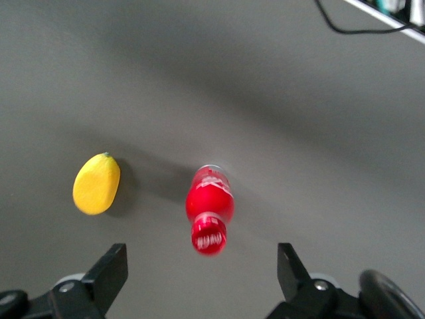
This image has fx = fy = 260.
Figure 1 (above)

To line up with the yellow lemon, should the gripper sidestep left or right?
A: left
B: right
A
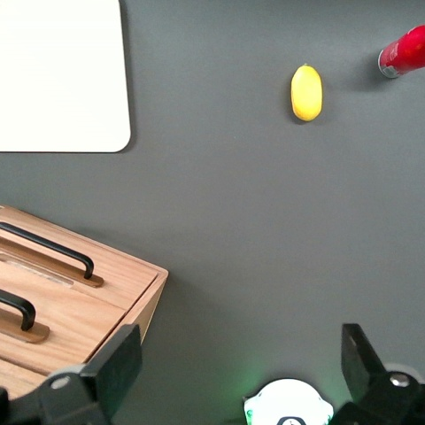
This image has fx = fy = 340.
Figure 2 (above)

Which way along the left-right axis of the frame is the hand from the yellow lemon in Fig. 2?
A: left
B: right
A
